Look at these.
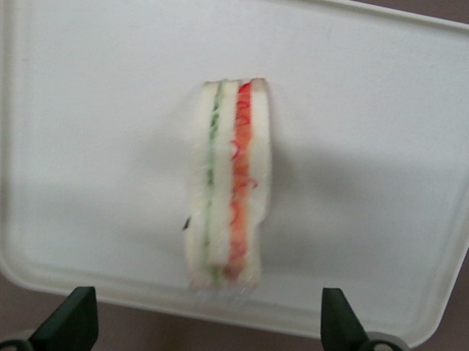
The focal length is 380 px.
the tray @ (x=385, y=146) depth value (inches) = 11.5
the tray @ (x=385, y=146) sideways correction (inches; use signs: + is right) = 4.9
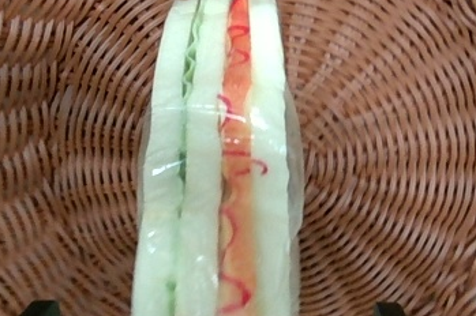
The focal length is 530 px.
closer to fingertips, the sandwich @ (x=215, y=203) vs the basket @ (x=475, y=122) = sandwich
